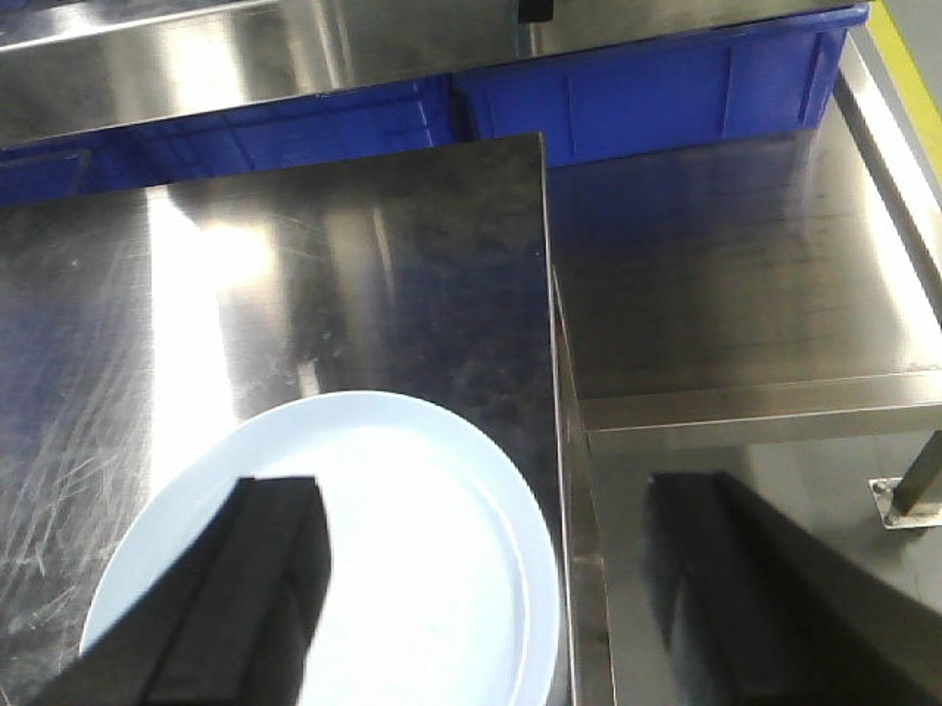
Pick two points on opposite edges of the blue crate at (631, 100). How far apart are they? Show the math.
Physical size ≈ 45.3 cm
Edges: (473, 127), (837, 65)
Size in the image = √((837 − 473)² + (127 − 65)²) = 369 px
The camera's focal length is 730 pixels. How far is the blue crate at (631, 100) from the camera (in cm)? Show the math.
Distance from the camera = focal length × physical size / size in the image = 730 × 45.3 / 369 = 89.6 cm
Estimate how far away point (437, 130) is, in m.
0.89
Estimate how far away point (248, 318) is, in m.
0.39
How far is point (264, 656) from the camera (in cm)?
8.2
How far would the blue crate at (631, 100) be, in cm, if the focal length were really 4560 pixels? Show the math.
Distance from the camera = focal length × physical size / size in the image = 4560 × 45.3 / 369 = 559.8 cm
